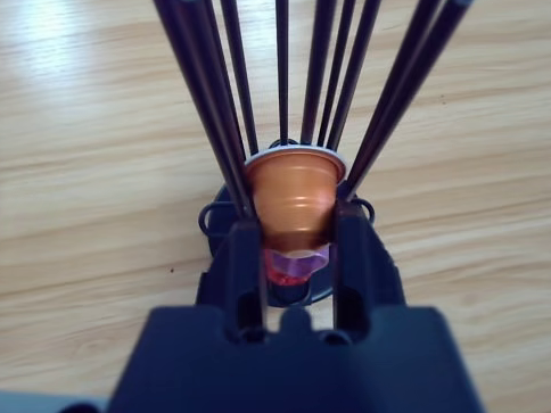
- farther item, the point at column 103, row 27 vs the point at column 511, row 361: the point at column 103, row 27
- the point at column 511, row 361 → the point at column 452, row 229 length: 9.8 cm
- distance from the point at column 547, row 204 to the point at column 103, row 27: 38.7 cm
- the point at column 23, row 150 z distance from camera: 25.9 cm
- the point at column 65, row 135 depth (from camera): 26.4 cm
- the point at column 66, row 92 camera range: 27.5 cm
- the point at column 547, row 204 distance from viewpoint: 25.4 cm
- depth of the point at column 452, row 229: 24.6 cm
